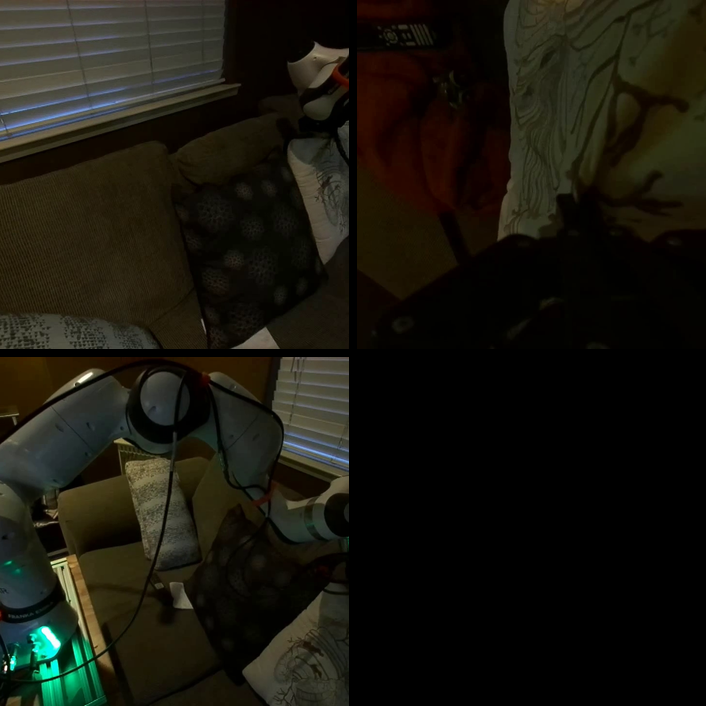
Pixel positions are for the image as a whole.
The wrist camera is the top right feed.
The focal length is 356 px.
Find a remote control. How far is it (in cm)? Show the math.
Pixel: (394, 36)
Edges: (390, 24), (391, 50)
Span in the image = sqrt((391 - 390)^2 + (50 - 24)^2) = 26 px
True span ≈ 4.7 cm
Distance = focal length * true span / span in the image = 356 * 4.7 / 26 = 64.4 cm
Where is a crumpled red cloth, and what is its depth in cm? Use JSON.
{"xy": [394, 121], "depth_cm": 66.9}
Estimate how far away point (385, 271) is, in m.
0.794
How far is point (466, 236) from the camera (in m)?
0.740
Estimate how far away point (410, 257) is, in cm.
76.6
